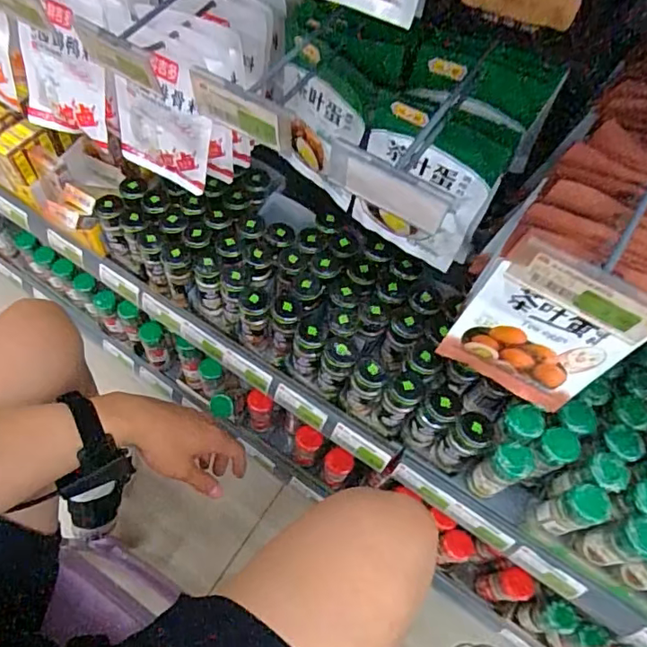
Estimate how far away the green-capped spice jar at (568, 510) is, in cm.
57.4
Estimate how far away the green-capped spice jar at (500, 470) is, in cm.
60.9
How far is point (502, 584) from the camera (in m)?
0.73
